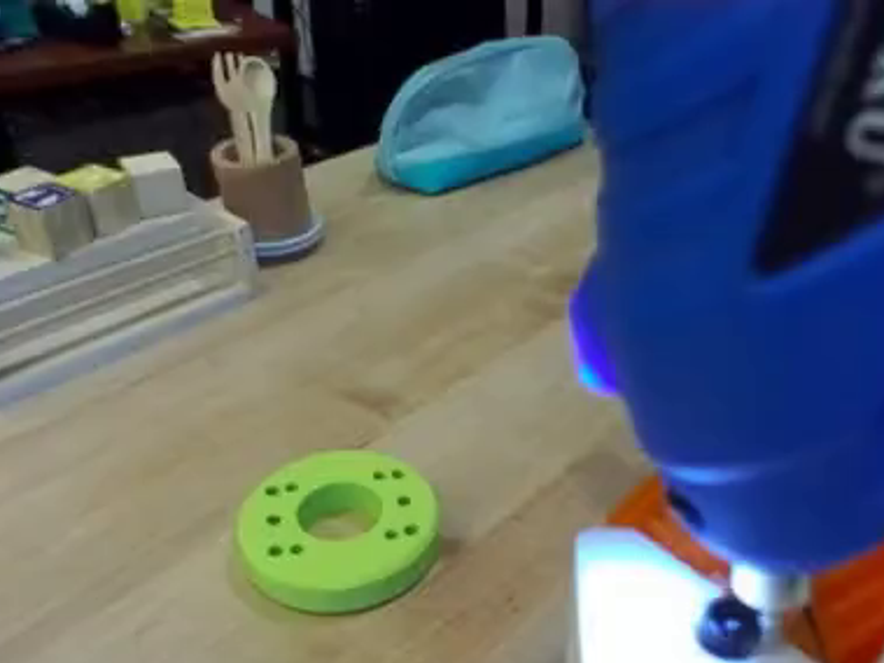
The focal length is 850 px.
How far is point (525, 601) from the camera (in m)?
0.369
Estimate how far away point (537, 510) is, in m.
0.415
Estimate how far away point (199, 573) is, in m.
0.372
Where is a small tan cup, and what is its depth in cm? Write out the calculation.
Position in the image: (264, 190)
Edges: (223, 196), (305, 180)
Apparent size = √((305 - 223)² + (196 - 180)²) = 84 px
Physical size ≈ 5.6 cm
Depth = focal length × physical size / apparent size = 850 × 5.6 / 84 = 56.7 cm
